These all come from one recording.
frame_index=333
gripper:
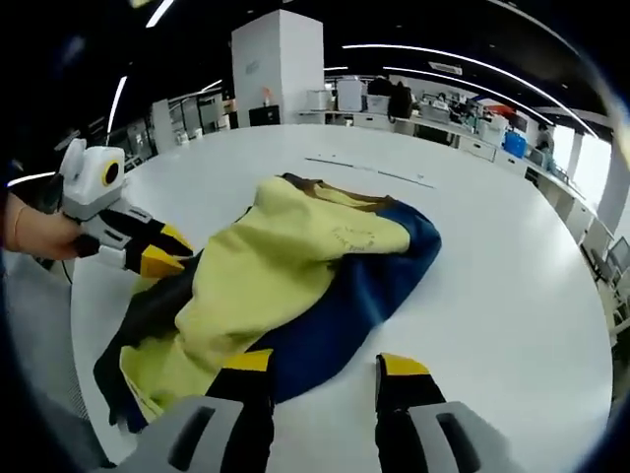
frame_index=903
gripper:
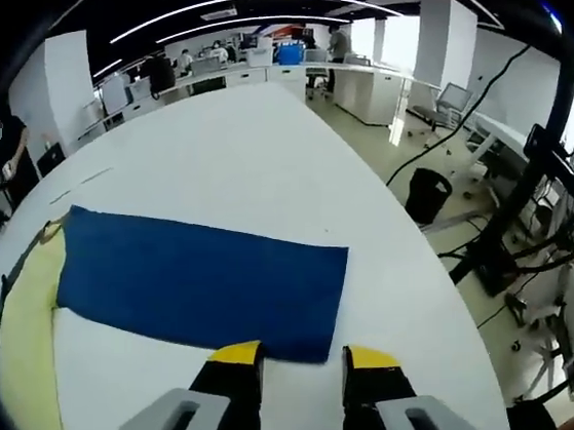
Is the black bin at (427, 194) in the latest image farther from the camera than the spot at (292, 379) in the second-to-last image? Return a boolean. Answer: true
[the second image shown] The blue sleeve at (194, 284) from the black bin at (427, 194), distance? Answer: 134.6 centimeters
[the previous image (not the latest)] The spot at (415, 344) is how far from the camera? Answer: 12.9 centimeters
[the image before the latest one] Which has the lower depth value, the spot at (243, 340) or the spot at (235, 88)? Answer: the spot at (243, 340)
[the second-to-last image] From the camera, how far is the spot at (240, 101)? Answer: 227.0 centimeters
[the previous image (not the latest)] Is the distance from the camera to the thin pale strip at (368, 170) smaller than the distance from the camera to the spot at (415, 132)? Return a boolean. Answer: true
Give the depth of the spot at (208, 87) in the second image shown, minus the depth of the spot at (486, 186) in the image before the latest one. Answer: 232.1 centimeters
